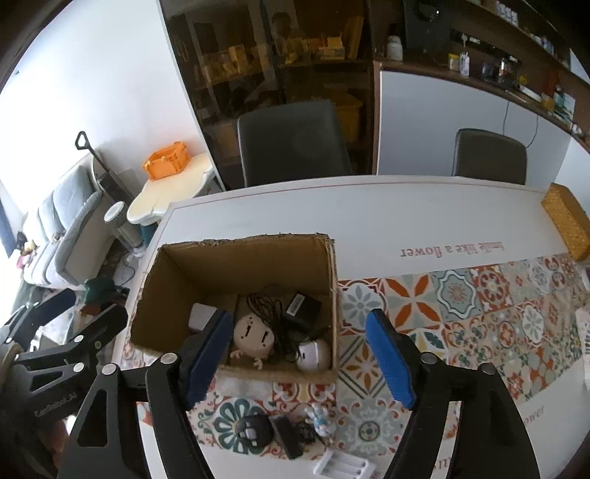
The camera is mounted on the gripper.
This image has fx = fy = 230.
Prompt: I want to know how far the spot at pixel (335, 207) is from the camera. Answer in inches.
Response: 19 in

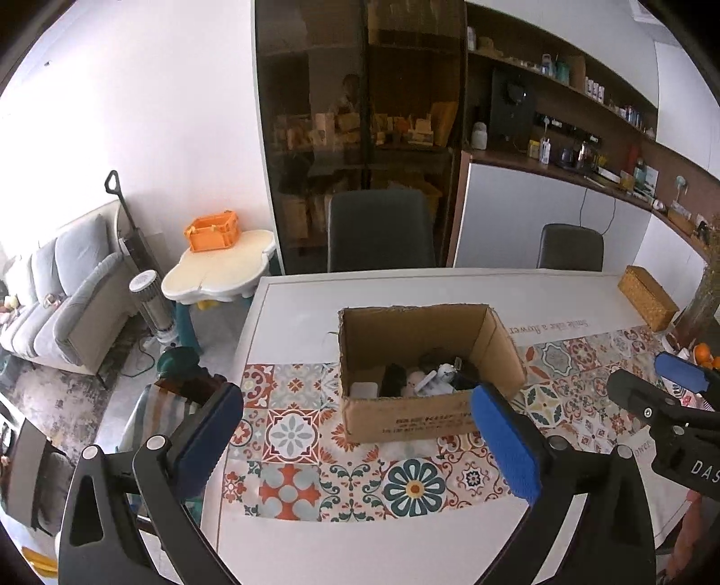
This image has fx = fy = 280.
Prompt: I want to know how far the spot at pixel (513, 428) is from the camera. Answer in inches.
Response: 3 in

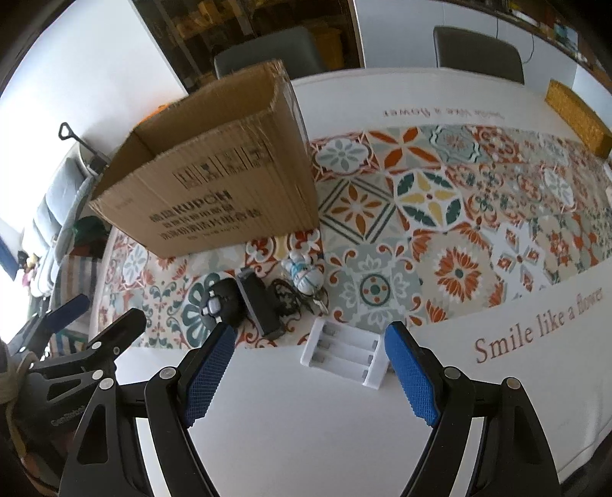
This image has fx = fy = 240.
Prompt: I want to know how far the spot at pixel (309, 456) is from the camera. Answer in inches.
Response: 7 in

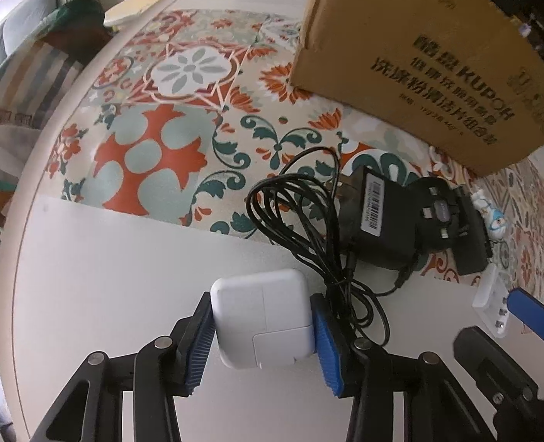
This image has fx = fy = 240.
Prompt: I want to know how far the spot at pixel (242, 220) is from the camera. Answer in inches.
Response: 6 in

